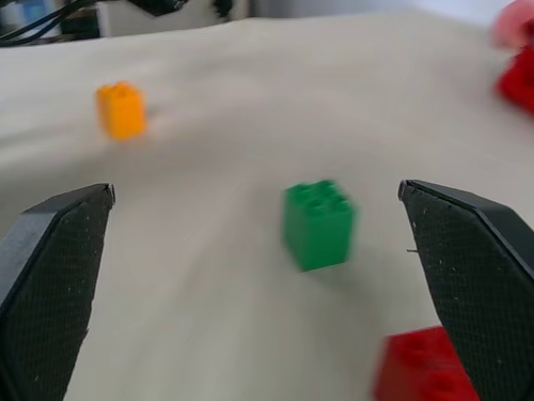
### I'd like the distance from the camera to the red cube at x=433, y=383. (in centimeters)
Depth: 14 cm.

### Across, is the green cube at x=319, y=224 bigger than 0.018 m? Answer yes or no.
Yes

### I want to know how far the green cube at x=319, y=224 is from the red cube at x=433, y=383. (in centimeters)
roughly 10 cm

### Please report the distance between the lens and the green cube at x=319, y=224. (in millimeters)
Close to 224 mm.

